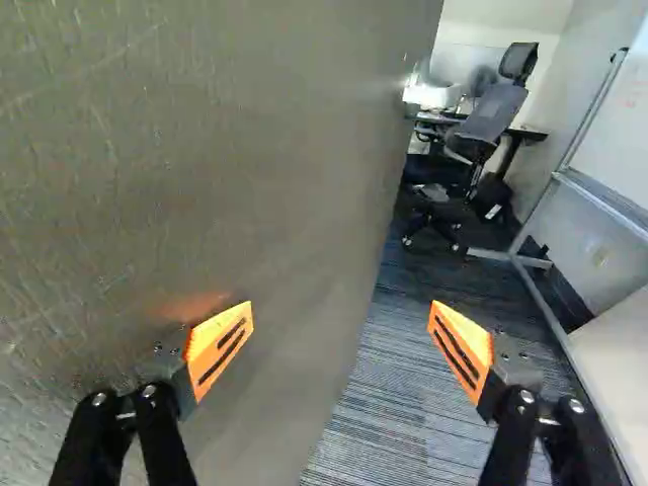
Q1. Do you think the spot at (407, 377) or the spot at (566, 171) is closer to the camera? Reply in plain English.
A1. It's the spot at (407, 377).

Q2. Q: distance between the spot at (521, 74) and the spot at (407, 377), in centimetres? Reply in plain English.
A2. Around 176.1 centimetres, point to point.

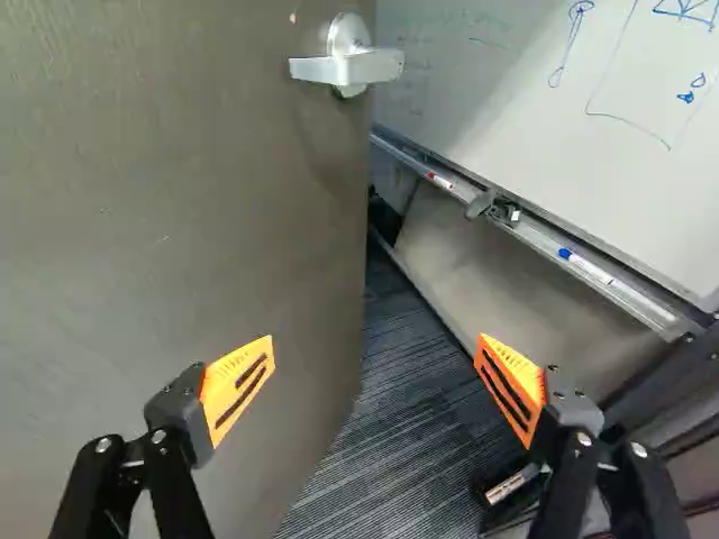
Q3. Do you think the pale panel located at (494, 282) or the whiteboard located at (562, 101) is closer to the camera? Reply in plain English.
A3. It's the whiteboard.

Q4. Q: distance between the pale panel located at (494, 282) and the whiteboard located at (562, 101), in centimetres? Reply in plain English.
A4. Around 62.8 centimetres, point to point.

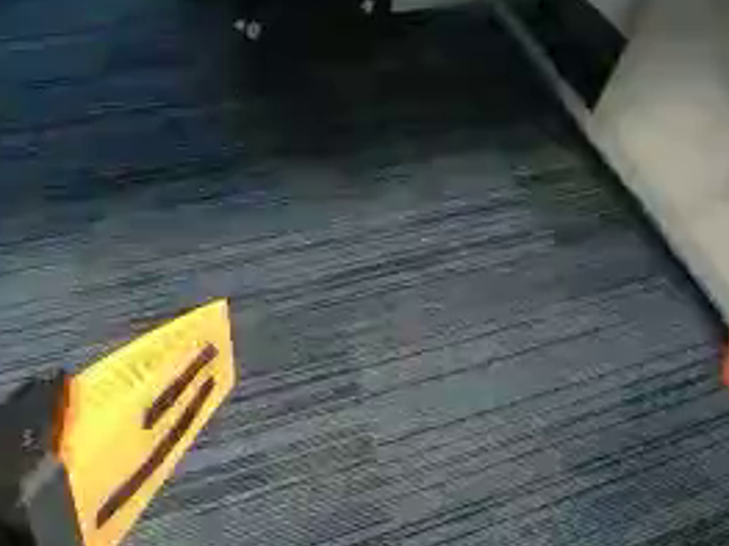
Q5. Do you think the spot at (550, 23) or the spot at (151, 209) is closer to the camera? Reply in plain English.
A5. It's the spot at (151, 209).

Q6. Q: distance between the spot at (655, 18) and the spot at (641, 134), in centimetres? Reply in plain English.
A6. Around 25.2 centimetres, point to point.

